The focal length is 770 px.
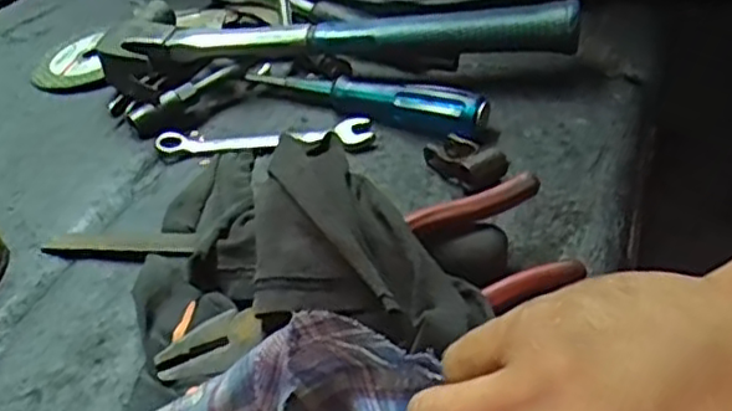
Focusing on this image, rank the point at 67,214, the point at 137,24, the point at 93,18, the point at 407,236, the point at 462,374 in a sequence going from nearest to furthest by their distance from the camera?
1. the point at 462,374
2. the point at 407,236
3. the point at 67,214
4. the point at 137,24
5. the point at 93,18

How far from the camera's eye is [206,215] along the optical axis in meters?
0.447

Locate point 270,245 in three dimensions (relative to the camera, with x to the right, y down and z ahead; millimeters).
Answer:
(-43, 18, 349)

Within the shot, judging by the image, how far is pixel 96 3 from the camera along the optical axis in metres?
0.742

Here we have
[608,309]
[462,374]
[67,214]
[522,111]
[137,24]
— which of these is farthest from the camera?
[137,24]

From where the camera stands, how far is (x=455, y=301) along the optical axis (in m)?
0.342

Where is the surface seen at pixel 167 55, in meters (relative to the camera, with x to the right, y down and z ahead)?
(-0.143, -0.108, 0.552)

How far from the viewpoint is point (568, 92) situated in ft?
1.681

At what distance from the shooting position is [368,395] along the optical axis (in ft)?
0.981

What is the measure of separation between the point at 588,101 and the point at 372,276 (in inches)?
9.15

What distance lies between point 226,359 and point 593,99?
291 mm

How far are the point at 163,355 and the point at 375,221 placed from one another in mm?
114

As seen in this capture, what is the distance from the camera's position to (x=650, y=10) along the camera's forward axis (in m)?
0.641

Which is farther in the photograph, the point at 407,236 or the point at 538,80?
the point at 538,80

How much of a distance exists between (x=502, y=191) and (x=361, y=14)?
26.7 cm

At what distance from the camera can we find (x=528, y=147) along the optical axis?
47.3 centimetres

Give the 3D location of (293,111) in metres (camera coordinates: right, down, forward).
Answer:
(-0.050, -0.066, 0.537)

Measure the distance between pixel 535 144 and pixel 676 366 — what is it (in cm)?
27.0

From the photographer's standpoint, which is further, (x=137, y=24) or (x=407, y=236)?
(x=137, y=24)

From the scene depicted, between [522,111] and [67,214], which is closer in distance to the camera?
[67,214]

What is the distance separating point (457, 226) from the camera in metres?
0.381

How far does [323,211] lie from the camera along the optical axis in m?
0.347

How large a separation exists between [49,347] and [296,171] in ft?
0.494
